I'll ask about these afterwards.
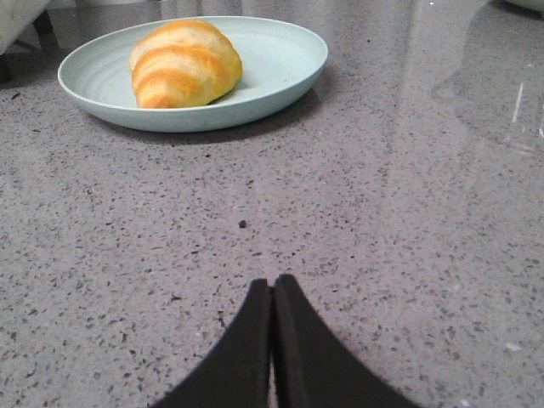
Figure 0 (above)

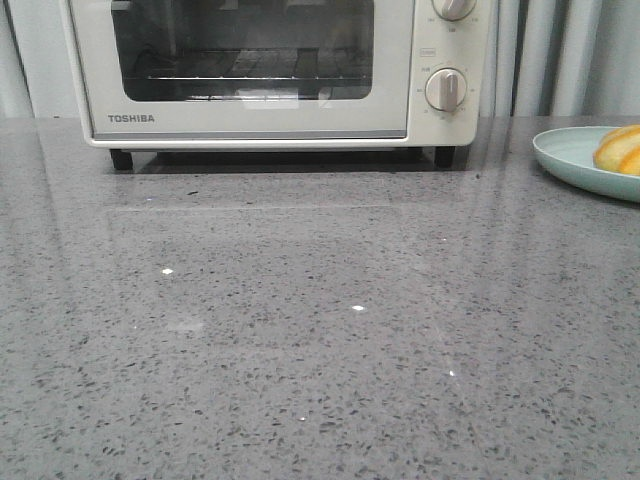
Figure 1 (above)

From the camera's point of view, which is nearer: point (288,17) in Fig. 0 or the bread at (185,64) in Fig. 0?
bread at (185,64) in Fig. 0
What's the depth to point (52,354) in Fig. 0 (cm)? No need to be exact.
15
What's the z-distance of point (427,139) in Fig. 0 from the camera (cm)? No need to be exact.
26
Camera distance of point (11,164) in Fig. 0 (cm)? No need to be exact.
26
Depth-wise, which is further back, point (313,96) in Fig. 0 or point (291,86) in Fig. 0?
point (313,96) in Fig. 0
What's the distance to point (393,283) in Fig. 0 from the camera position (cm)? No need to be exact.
17
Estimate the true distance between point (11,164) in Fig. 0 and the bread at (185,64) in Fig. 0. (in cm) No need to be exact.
13
